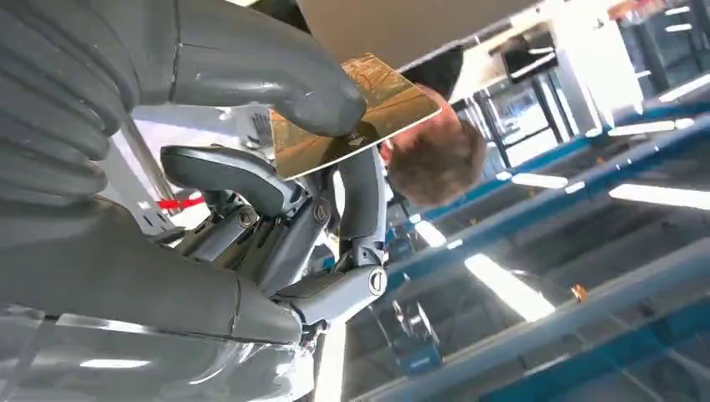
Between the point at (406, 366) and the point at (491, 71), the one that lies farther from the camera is the point at (491, 71).
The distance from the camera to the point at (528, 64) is 9.0 feet.
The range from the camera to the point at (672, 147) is 13.5 feet.
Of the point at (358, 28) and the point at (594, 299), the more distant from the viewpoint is the point at (594, 299).
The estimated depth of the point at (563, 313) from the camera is 7.3 feet.
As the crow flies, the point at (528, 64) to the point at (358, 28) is 9.4 feet.
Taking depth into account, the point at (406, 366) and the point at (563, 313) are 3.4 feet apart.
